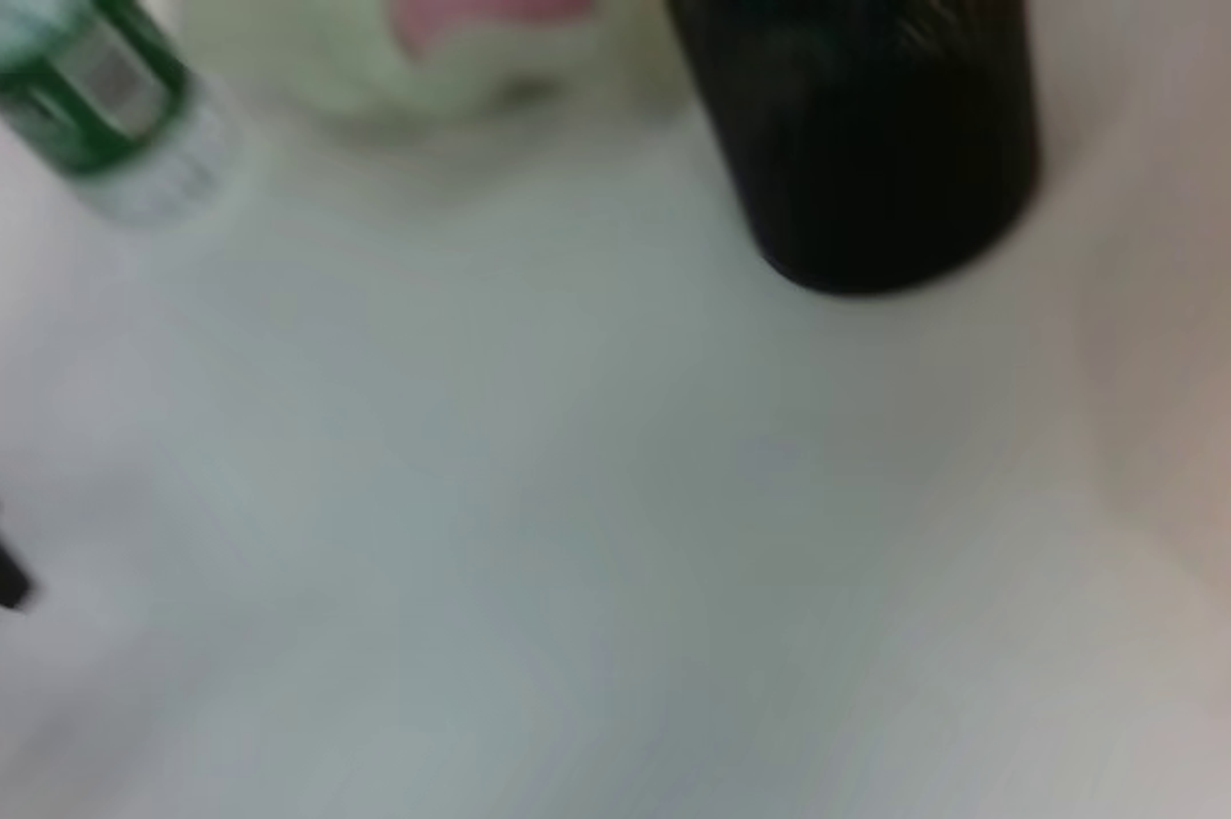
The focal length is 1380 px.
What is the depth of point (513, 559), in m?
0.370
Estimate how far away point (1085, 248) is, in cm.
35.3
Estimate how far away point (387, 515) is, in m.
0.392
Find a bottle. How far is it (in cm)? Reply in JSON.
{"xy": [872, 120], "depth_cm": 31.0}
